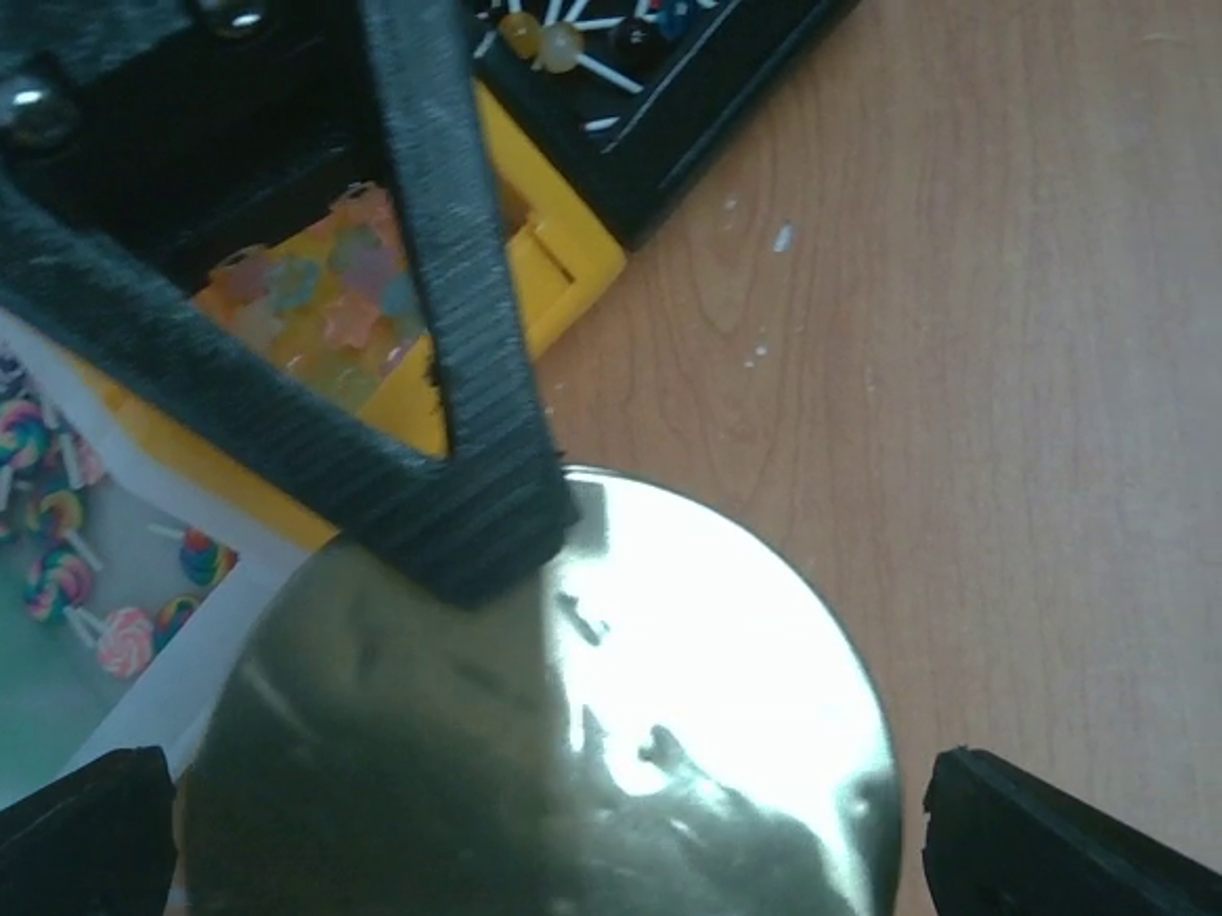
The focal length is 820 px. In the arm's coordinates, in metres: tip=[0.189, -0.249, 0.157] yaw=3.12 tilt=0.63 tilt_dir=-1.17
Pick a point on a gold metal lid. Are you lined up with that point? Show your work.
Gold metal lid: pixel (606, 787)
Spot straight below the gripper: (551, 802)
Offset right in the picture: about 0.008 m
Offset up in the picture: about 0.003 m
Picture right, in the arm's axes = (cos(yaw), sin(yaw)) = (cos(3.12), sin(3.12)) = (-1.000, 0.022)
Picture up, in the arm's axes = (-sin(yaw), cos(yaw)) = (-0.022, -1.000)
Move = offset right * picture right + offset up * picture up = 0.008 * (-1.000, 0.022) + 0.003 * (-0.022, -1.000) = (-0.008, -0.003) m
Goal = tip + move = (0.189, -0.249) + (-0.008, -0.003) = (0.181, -0.252) m
Length of the move = sqrt((-0.008)^2 + (-0.003)^2) = 0.009 m
Lined up (within 0.02 m)? 0.009 < 0.02, so yes
